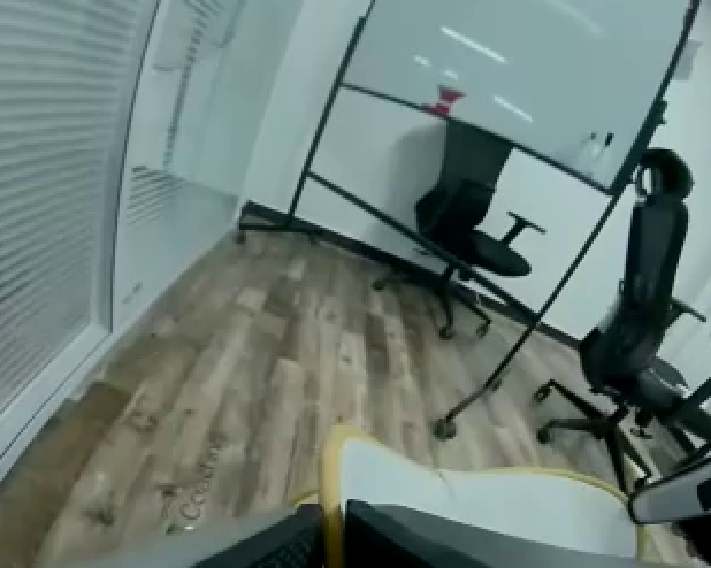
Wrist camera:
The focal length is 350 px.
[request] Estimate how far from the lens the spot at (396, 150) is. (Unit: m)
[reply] That's 1.979 m.
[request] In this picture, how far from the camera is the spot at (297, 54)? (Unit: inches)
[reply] Depth: 66.5 in.
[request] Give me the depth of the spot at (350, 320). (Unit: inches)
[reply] 55.3 in, roughly.
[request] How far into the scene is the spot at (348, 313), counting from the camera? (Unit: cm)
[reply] Estimated at 145.2 cm.
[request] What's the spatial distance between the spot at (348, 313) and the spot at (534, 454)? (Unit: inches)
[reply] roughly 35.2 in
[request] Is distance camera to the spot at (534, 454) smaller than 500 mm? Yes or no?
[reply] No.
